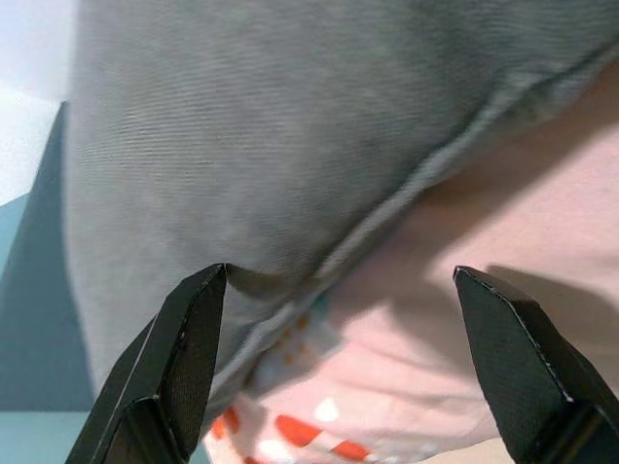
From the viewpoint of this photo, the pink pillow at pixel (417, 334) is 6 inches away.
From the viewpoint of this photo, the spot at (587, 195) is 4 inches away.
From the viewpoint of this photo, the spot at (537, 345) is 3 inches away.
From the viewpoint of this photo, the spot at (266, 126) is 3 inches away.
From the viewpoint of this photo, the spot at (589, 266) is 4 inches away.
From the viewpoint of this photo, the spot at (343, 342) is 6 inches away.
